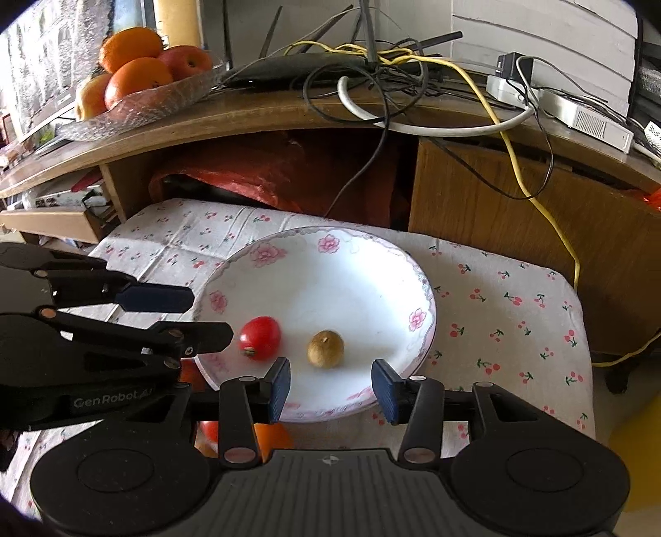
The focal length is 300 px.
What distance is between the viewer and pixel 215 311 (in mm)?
237

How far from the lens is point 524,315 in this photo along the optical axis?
233 mm

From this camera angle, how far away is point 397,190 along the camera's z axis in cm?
43.0

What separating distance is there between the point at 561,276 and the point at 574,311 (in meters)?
0.046

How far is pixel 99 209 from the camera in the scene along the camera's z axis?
0.363 m

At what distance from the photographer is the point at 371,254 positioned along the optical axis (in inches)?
10.72

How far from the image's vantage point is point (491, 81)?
325mm

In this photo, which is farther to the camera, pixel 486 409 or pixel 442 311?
pixel 442 311

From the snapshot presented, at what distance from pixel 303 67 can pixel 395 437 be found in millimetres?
403

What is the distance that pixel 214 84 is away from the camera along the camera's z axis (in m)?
0.291

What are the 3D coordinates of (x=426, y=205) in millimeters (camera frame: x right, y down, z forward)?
(93, -84, 285)

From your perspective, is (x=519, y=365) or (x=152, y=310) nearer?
(x=152, y=310)

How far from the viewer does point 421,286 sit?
0.231 m

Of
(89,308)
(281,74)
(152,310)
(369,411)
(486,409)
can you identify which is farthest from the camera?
(281,74)

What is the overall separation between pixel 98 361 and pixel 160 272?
0.247 meters

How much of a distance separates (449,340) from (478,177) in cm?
13.5

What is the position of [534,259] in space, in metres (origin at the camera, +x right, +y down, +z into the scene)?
(0.218, -0.033, 0.276)
